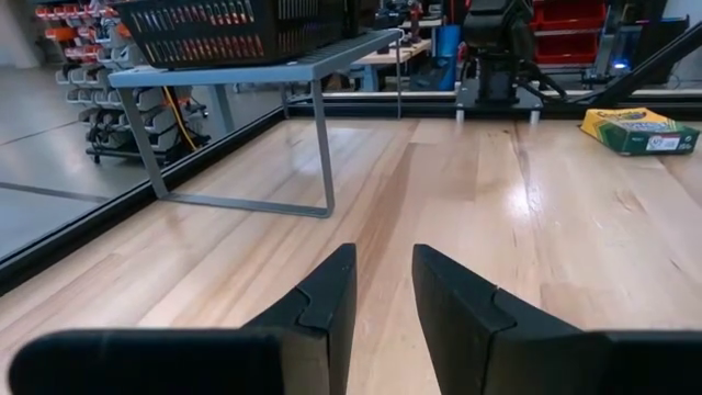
Is the gripper going to be short of the box at x=637, y=132 even after moving 460 mm in the direction it points? (yes/no) Answer: no
What left-right shift would put the TCP in line with the box at x=637, y=132? Tell me briefly. Answer: Close to 301 mm to the right.
